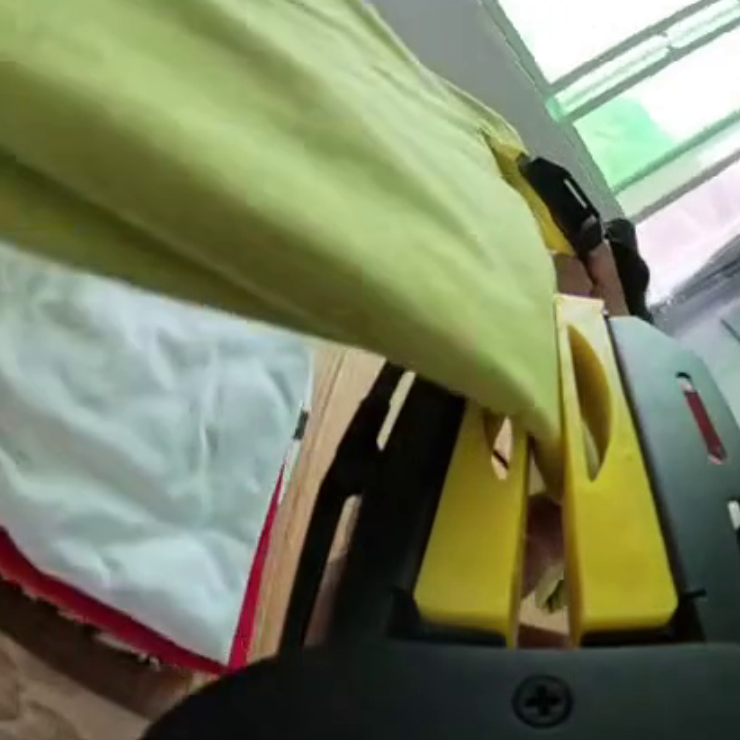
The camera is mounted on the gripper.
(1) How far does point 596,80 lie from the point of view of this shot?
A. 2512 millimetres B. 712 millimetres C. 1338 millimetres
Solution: A
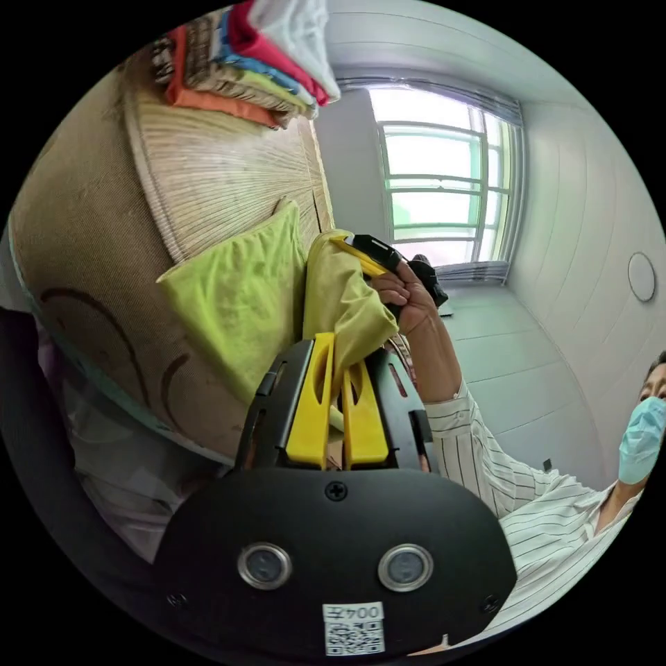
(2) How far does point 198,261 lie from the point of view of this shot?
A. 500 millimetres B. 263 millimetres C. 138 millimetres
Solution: C
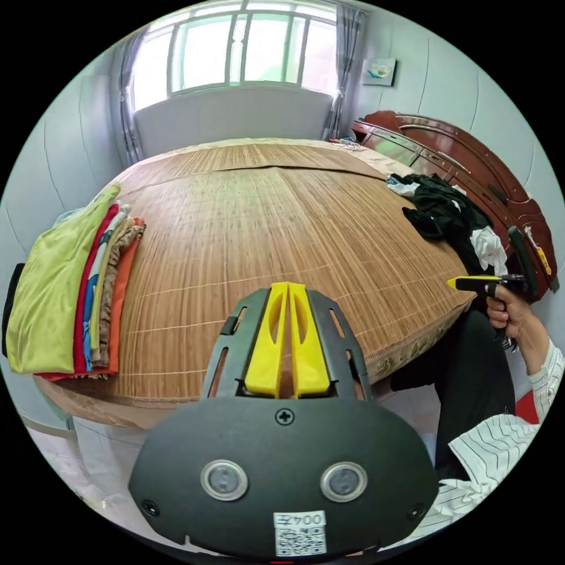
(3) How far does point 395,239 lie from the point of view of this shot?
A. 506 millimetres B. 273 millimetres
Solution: A
